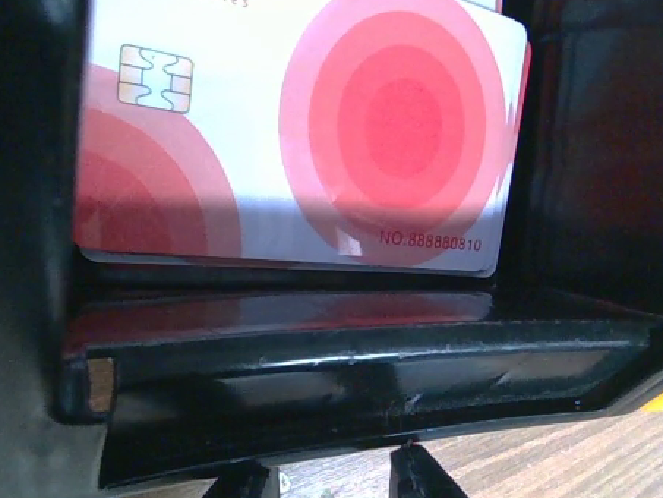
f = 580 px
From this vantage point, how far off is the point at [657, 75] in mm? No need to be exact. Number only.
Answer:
106
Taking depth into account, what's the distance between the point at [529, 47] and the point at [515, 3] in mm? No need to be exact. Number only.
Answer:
12
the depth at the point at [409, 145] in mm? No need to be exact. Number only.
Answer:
114
